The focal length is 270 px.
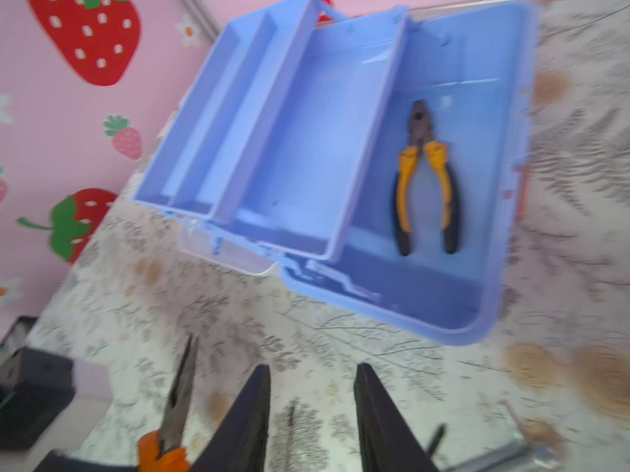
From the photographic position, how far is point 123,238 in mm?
485

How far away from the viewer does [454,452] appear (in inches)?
7.53

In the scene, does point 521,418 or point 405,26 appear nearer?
point 521,418

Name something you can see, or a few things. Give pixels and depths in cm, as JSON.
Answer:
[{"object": "tool kit", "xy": [308, 163], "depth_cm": 24.3}]

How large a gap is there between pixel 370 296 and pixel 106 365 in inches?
16.17

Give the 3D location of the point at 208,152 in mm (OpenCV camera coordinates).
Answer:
(-102, -75, 251)

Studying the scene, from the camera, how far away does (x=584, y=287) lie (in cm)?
19.2

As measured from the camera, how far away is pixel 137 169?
0.56 m

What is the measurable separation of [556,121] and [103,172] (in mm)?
758

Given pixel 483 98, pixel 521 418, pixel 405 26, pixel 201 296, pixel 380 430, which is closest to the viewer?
pixel 380 430

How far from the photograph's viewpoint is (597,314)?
0.18m

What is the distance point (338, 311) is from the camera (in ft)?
0.86

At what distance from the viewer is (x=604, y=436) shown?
16.5 centimetres

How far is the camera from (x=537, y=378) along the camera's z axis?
186 millimetres

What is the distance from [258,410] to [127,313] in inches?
16.85

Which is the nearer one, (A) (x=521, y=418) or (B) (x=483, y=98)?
(A) (x=521, y=418)

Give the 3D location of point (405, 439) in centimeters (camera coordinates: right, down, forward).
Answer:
(2.1, 4.4, 6.3)

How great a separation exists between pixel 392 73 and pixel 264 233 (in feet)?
0.56
